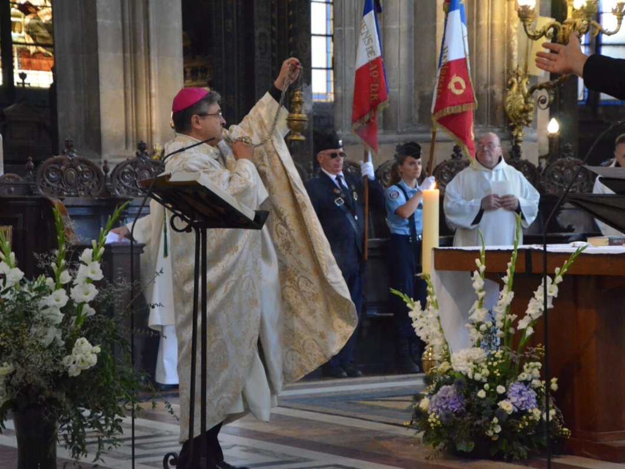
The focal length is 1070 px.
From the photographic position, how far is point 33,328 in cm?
401

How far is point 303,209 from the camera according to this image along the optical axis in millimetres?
5004

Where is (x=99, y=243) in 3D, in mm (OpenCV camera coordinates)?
(-836, 37, 4195)

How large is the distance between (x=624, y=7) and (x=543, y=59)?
7289 mm

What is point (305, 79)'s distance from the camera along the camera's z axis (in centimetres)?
1532

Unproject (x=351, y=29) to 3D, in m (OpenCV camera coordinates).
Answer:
(0.51, -2.69, 14.06)

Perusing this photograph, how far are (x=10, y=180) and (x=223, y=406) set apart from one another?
4.43 m

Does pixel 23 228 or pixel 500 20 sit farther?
pixel 500 20

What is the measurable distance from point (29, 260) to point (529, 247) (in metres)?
4.32

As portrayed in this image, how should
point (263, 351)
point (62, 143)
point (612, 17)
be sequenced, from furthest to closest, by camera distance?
point (612, 17)
point (62, 143)
point (263, 351)

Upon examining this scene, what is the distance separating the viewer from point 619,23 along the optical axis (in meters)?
10.5

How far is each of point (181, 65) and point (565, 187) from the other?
401 cm

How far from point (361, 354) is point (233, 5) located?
845 centimetres

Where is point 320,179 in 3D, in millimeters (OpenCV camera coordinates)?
(61, -426, 8227)

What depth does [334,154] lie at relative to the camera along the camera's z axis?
8.06 meters

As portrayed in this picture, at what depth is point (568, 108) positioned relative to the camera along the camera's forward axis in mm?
20840

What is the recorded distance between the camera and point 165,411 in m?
6.66

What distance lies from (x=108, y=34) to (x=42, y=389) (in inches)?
280

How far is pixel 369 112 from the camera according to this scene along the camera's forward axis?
9097mm

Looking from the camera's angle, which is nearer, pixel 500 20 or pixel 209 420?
pixel 209 420

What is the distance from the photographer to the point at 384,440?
5.59 metres

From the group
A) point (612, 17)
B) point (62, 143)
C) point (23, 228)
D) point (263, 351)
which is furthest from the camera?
point (612, 17)
